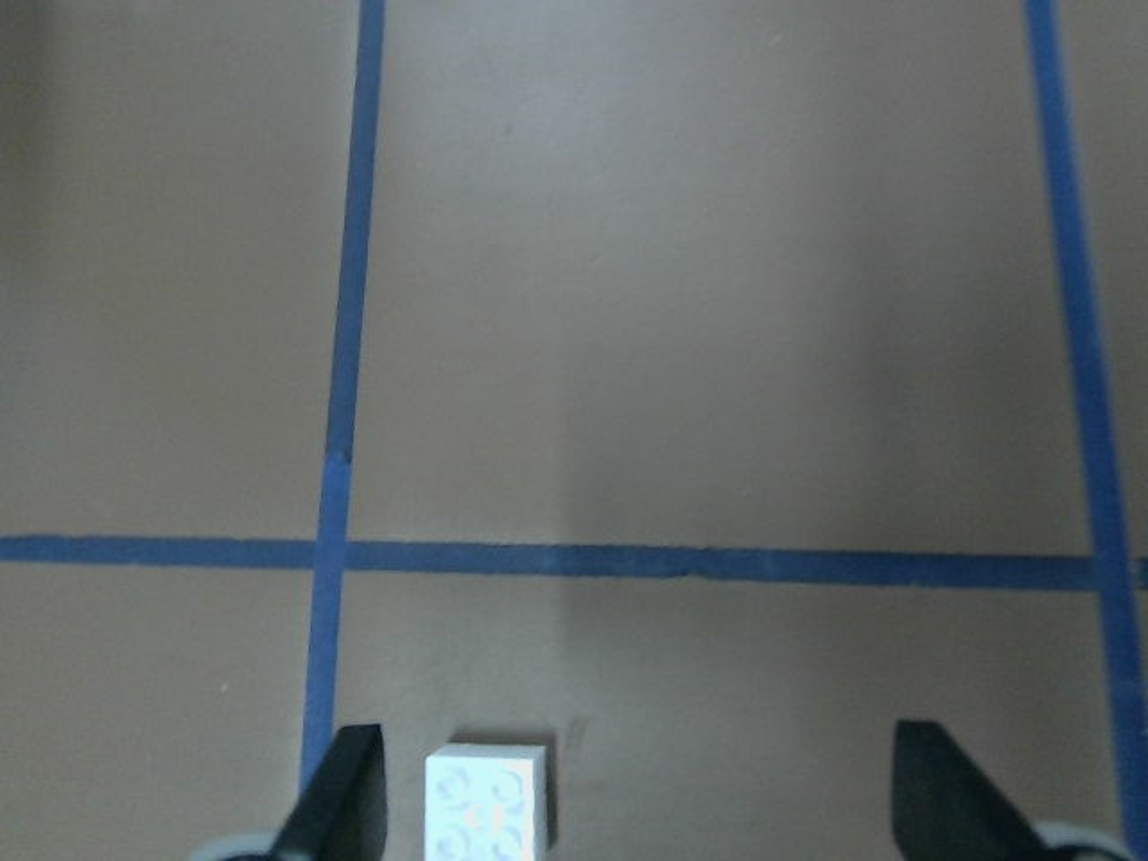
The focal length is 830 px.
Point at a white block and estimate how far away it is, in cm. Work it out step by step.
Pixel: (485, 788)
Edges: (426, 802), (544, 802)
Apparent size = 544 - 426 = 118 px
Physical size ≈ 3.4 cm
Depth = focal length * physical size / apparent size = 830 * 3.4 / 118 = 23.9 cm
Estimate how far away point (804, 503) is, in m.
0.242
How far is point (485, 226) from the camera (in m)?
0.271
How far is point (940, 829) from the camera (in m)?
0.126
